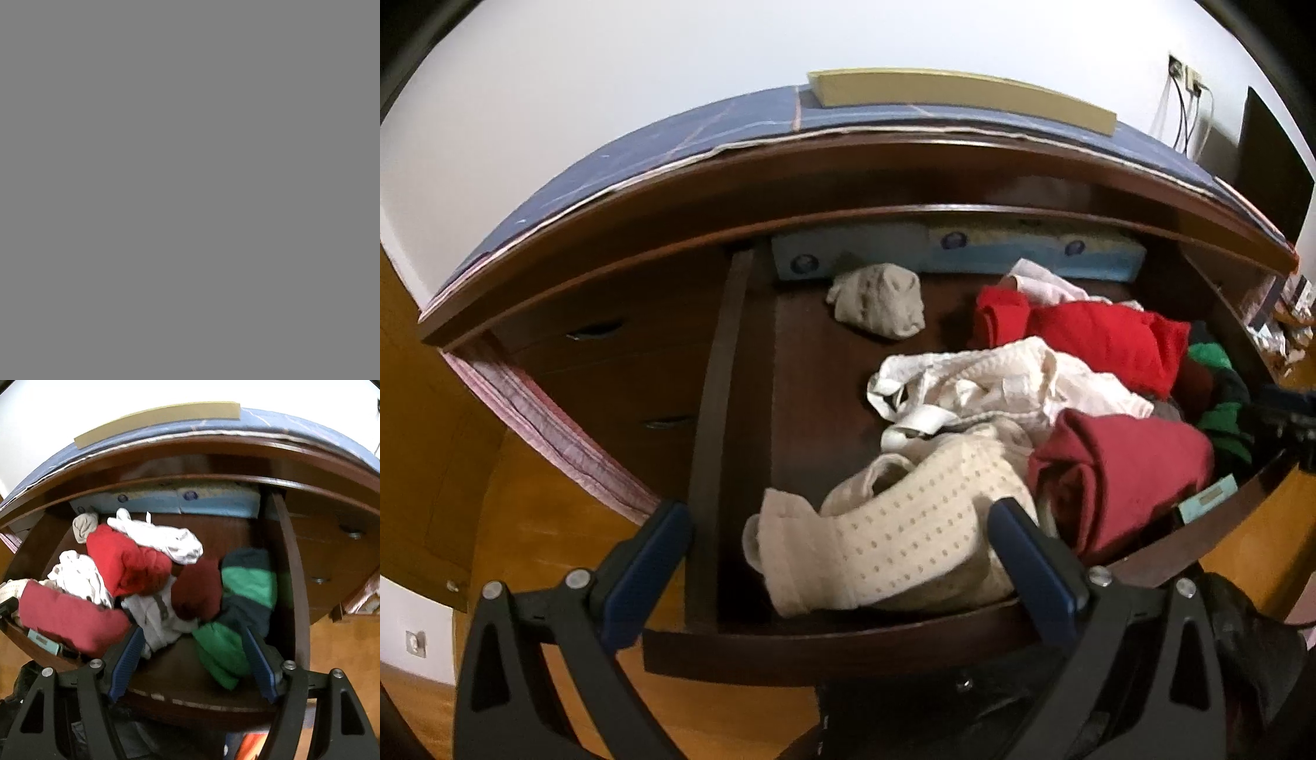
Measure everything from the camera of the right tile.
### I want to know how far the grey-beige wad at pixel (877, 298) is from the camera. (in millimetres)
Around 223 millimetres.

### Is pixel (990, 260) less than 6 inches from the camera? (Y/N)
N.

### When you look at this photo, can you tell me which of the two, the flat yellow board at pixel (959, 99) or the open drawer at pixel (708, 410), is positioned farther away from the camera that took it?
The flat yellow board.

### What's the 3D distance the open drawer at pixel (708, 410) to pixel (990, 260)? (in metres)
Around 0.262 metres.

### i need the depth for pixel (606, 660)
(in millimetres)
Around 40 millimetres.

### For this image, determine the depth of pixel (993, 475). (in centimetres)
Around 10.7 centimetres.

